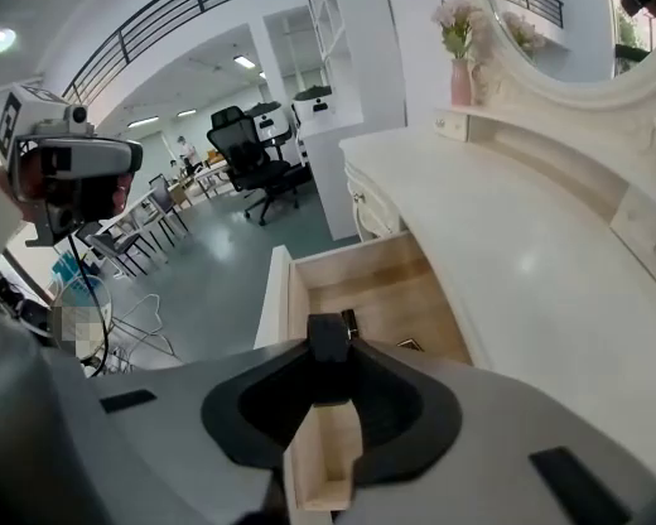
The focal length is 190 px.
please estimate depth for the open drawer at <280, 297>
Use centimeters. The camera is 24.7 cm from the open drawer at <280, 297>.
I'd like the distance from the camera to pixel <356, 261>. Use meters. 0.329 m from the camera.
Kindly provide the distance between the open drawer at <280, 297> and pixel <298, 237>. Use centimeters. Just about 140.8 cm.
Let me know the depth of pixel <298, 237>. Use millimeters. It's about 1618 mm away.
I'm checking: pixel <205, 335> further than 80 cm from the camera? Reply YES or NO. YES.
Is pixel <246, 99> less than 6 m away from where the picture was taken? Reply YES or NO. YES.
